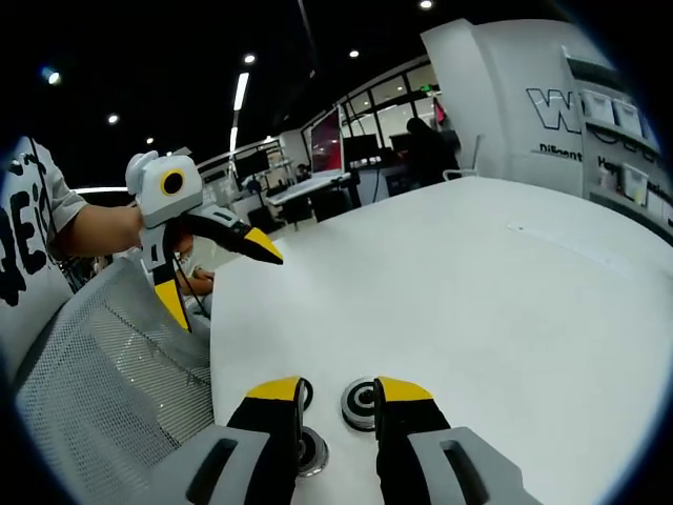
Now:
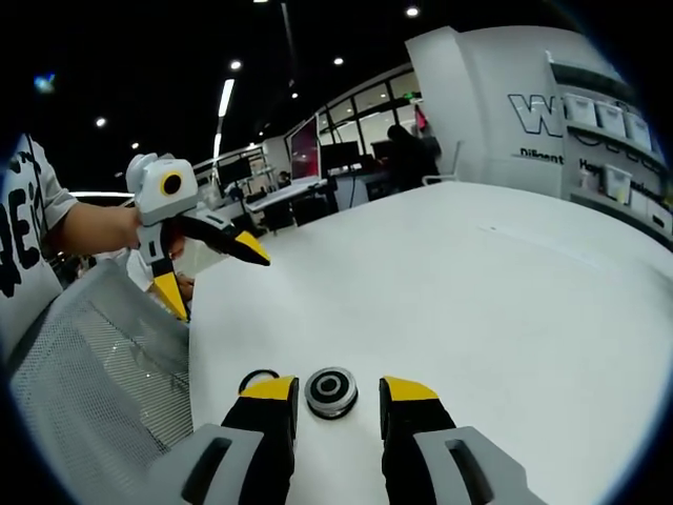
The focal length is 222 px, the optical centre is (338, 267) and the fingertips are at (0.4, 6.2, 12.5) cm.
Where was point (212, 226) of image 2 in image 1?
[220, 224]
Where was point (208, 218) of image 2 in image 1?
[215, 215]
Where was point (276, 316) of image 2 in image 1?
[297, 316]
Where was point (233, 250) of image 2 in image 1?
[244, 249]
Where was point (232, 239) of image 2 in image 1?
[242, 237]
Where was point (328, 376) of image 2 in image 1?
[366, 387]
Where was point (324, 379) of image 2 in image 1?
[362, 390]
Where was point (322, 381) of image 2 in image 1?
[360, 392]
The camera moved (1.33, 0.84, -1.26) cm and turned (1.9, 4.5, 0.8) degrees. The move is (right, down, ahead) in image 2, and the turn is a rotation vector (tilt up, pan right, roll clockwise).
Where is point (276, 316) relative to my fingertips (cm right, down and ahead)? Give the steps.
Same point in image 1: (297, 316)
Lens distortion: small
Without the rotation = (297, 316) rotated by (-1.9, -4.5, -0.8) degrees = (279, 325)
Disparity in y = 325 - 316 = 9 px, too small to triangulate
Depth by eye: about 28.5 cm
Right of the camera: about -8.4 cm
Down from the camera: about 6.6 cm
From the fingertips = (right, down, depth) - fingertips = (-8.4, 6.6, 28.5) - (0.4, 6.2, 12.5) = (-8.8, 0.4, 16.0) cm
Would closing now pinch that exact spot? no
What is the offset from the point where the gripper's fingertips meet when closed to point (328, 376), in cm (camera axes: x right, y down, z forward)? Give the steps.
Same point in image 1: (366, 387)
Lens distortion: too large to triangulate
Depth by eye: about 16.5 cm
Right of the camera: about -0.8 cm
Down from the camera: about 8.8 cm
From the fingertips = (right, down, depth) - fingertips = (-0.8, 8.8, 16.5) - (0.4, 6.2, 12.5) = (-1.2, 2.6, 4.0) cm
Would closing now pinch that exact spot? no
